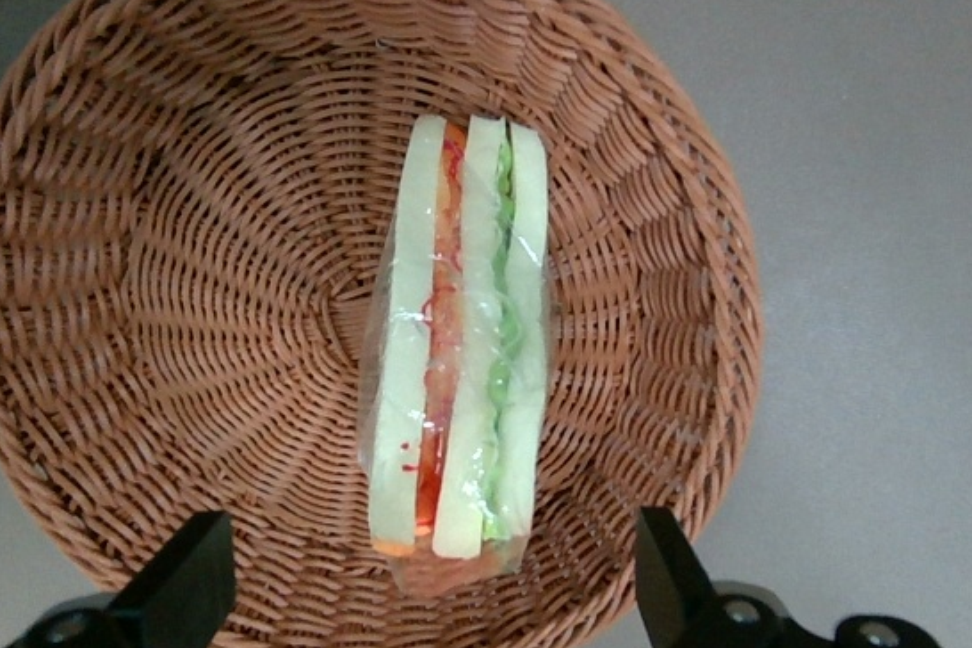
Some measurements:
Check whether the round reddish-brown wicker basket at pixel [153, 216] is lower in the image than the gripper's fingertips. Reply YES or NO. NO
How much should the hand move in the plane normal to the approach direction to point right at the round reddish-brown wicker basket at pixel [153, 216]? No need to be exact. 0.14 meters to the left, 0.07 meters up
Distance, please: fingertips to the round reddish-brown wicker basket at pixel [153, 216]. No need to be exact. 0.20 meters
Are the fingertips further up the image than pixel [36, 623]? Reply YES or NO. YES
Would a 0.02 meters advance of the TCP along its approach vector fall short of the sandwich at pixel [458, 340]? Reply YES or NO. YES
